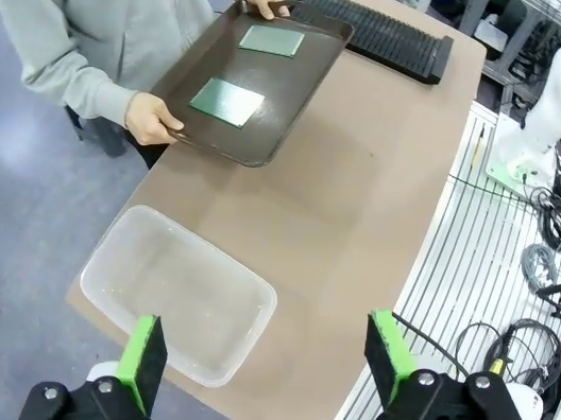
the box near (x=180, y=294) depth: 72.3 centimetres.
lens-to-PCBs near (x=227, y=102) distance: 67.0 centimetres.
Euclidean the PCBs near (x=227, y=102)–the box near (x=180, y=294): 37.9 centimetres.
